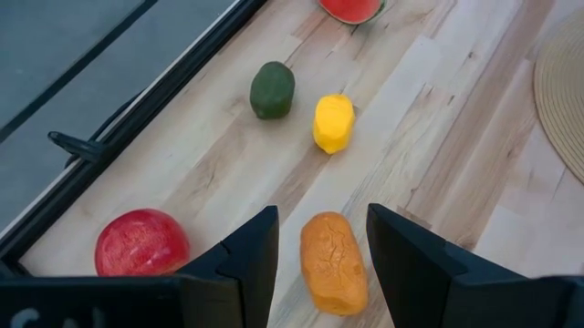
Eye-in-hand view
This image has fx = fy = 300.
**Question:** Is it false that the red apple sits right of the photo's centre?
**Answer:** yes

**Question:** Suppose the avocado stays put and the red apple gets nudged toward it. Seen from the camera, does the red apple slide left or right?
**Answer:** right

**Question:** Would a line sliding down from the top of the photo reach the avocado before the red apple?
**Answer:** yes

